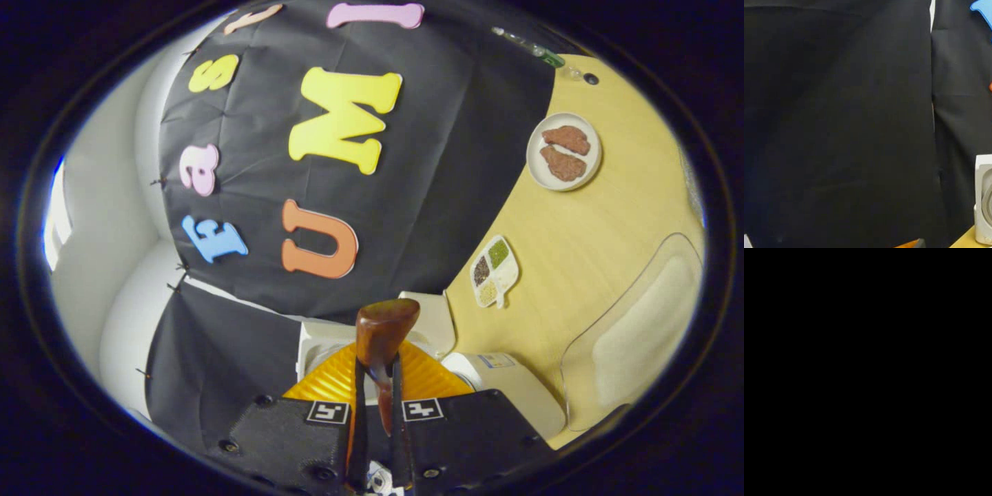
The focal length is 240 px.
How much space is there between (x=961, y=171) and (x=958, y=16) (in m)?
0.836

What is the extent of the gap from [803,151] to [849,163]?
180mm

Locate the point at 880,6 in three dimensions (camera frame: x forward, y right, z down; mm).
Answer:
(874, -9, -546)

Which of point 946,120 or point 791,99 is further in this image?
point 946,120

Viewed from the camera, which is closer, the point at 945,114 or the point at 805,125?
the point at 805,125

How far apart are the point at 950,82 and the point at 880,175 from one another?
1.756ft

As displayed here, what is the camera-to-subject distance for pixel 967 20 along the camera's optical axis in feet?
2.995

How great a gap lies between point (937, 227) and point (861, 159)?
546 millimetres

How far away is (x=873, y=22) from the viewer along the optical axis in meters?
0.865

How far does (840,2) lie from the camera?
785mm

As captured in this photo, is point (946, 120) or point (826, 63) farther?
point (946, 120)

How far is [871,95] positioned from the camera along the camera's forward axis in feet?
2.876

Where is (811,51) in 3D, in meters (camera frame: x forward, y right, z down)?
(0.759, -0.222, -0.270)

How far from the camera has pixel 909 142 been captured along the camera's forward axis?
0.945 m

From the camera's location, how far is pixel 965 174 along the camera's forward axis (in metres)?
0.934

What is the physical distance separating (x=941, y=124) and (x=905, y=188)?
1.186ft

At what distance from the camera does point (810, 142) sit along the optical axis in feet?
2.537

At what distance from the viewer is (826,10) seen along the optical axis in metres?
0.762

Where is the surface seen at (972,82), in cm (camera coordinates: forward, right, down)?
(89.5, 42.9, -20.6)

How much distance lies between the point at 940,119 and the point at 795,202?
2.363ft

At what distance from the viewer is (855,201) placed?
83.1 cm
